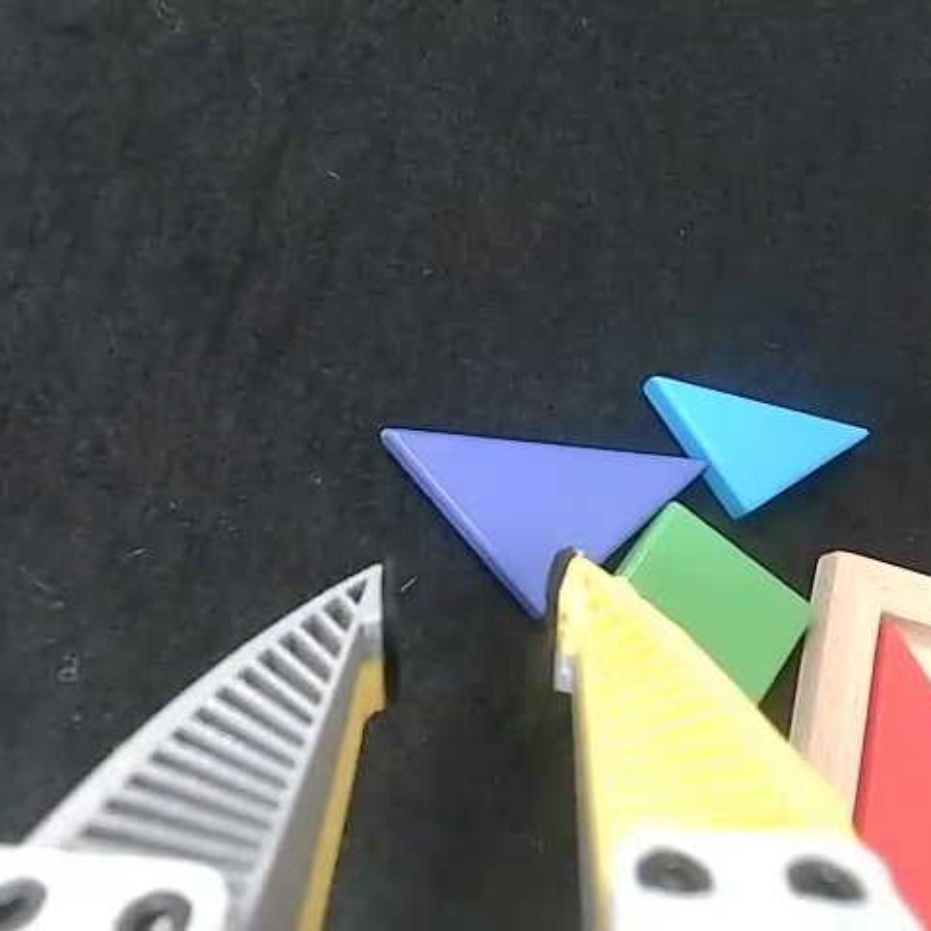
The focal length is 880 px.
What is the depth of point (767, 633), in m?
0.169
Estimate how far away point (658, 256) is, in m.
0.201
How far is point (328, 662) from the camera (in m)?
0.111
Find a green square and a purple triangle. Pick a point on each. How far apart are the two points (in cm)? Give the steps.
Green square: at (718, 596), depth ~ 17.0 cm
Purple triangle: at (542, 495), depth ~ 17.3 cm
Offset in the image plane ~ 3.8 cm
Depth offset = 17.3 - 17.0 = 0.3 cm
Straight-line distance = sqrt(offset in the image plane**2 + depth offset**2) = sqrt(3.8**2 + 0.3**2) = 3.8 cm
